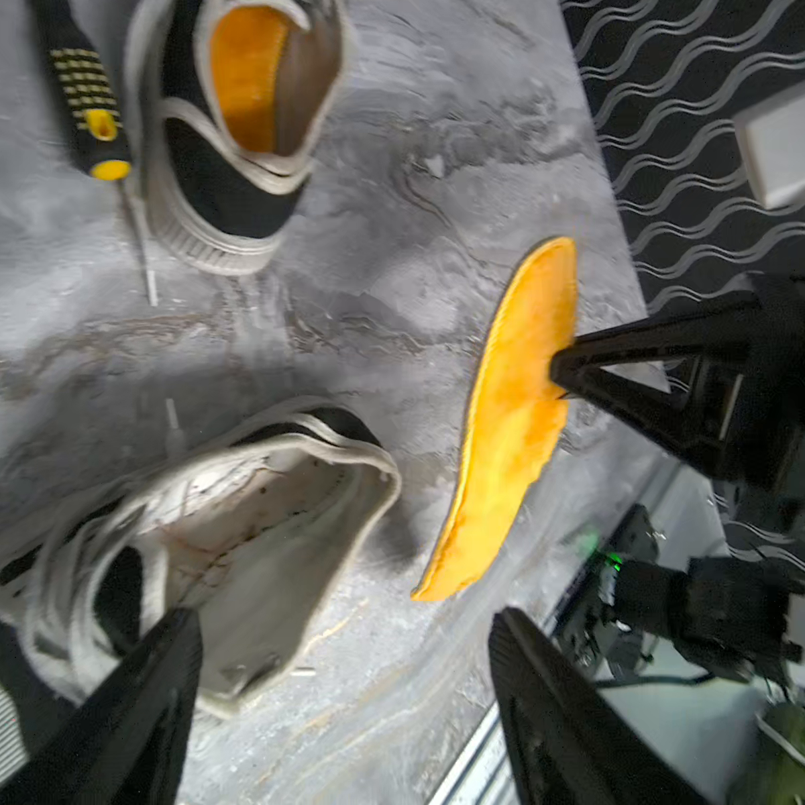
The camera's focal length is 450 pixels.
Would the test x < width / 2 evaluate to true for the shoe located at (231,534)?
yes
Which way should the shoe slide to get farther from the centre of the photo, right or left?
left
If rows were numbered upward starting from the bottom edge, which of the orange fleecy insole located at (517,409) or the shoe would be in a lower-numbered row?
the shoe
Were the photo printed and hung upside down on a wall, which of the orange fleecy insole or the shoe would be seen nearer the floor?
the orange fleecy insole
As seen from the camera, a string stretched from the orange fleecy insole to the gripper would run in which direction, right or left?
left
